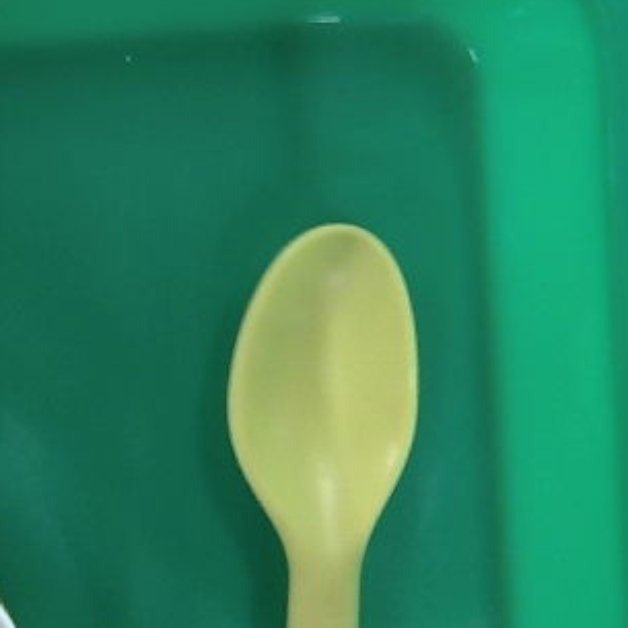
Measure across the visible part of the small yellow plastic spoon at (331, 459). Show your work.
True size ≈ 2.8 cm
Edge pixels: (237, 459), (408, 459)
Size in the image = 408 − 237 = 171 px
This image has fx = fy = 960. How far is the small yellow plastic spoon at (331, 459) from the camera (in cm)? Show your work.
Distance = focal length × true size / size in the image = 960 × 2.8 / 171 = 15.7 cm
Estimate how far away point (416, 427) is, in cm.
17.3
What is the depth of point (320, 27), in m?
0.169
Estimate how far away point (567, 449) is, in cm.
15.7
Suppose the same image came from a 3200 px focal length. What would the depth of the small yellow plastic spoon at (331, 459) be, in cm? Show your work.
Distance = focal length × true size / size in the image = 3200 × 2.8 / 171 = 52.4 cm
